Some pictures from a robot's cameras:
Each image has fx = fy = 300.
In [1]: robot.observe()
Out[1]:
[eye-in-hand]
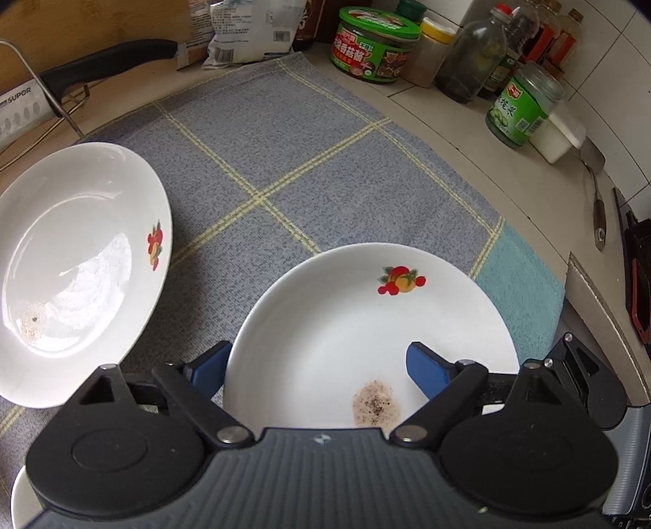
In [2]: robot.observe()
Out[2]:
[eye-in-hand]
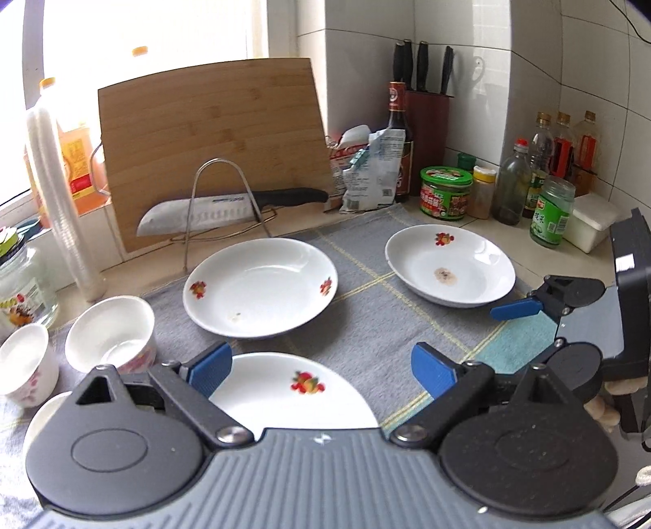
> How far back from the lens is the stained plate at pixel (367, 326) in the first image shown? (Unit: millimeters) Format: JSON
{"answer_mm": 180}
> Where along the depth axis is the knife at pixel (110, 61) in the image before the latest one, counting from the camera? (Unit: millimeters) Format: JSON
{"answer_mm": 155}
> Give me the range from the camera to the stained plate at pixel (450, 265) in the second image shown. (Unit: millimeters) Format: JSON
{"answer_mm": 413}
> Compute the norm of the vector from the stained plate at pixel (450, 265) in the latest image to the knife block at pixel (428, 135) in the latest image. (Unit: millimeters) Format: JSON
{"answer_mm": 311}
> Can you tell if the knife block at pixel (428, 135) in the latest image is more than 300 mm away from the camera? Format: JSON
{"answer": true}
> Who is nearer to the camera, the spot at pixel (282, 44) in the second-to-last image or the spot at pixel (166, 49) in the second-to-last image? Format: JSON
{"answer": "spot at pixel (166, 49) in the second-to-last image"}
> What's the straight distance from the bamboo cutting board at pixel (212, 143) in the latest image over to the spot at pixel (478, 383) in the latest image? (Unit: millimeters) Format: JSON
{"answer_mm": 439}
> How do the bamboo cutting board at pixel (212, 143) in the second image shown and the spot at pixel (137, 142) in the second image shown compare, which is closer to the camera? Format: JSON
{"answer": "spot at pixel (137, 142) in the second image shown"}
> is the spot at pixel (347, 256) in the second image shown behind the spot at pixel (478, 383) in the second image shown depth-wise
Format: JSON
{"answer": true}
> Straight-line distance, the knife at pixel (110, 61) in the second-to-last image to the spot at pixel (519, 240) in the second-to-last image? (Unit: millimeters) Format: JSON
{"answer_mm": 415}
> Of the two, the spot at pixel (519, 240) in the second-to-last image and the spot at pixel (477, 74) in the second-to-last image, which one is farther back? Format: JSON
{"answer": "spot at pixel (477, 74) in the second-to-last image"}
